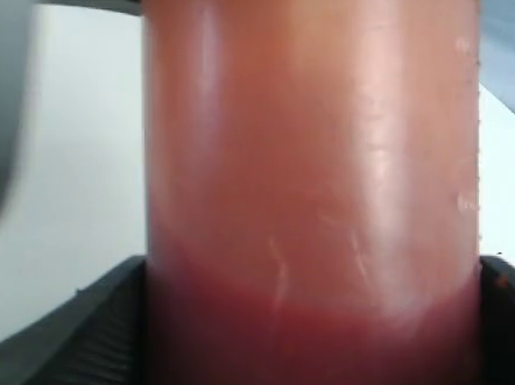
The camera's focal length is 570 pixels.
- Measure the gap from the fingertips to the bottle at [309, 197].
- 4.4 cm
